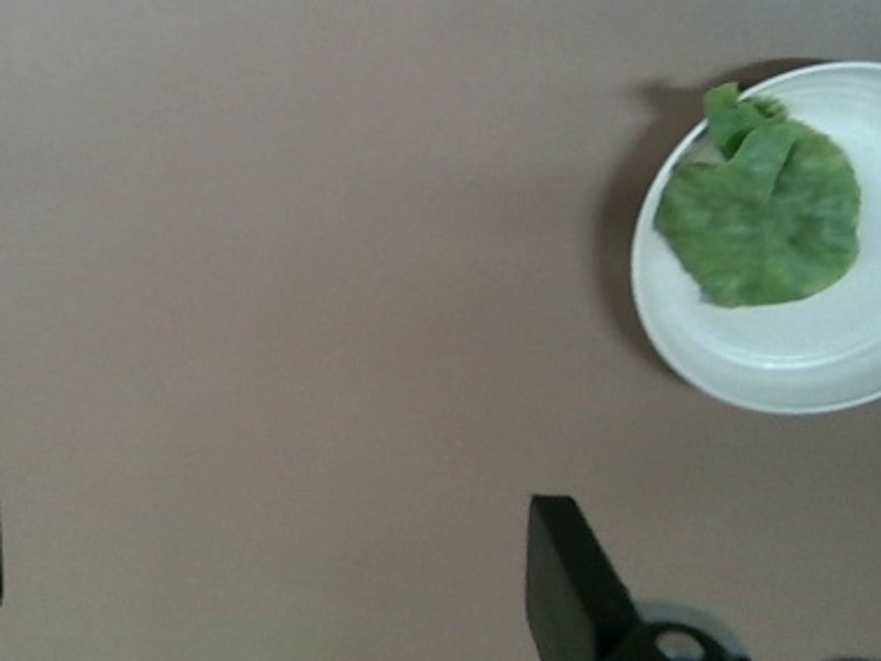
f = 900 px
Work out where to send the fingers, relative to themselves, to reach the crinkled dark green lettuce leaf at (759, 223). Use cm. A rough figure will do. Right 24 centimetres, up 2 centimetres, forward 31 centimetres.
